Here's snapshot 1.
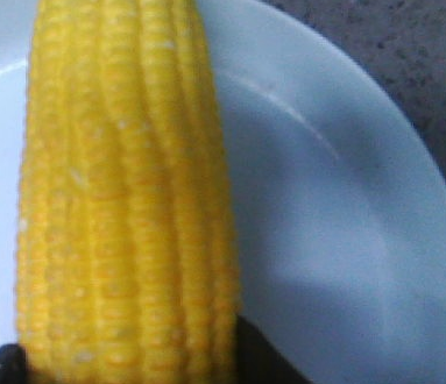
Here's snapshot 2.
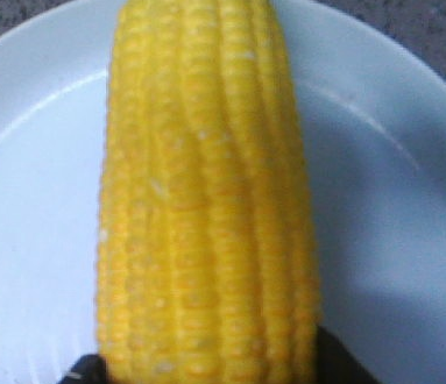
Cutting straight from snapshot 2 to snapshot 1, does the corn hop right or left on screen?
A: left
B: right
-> A
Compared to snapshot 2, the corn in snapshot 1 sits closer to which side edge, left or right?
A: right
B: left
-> B
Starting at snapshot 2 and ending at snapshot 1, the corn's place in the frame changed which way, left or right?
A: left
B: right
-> A
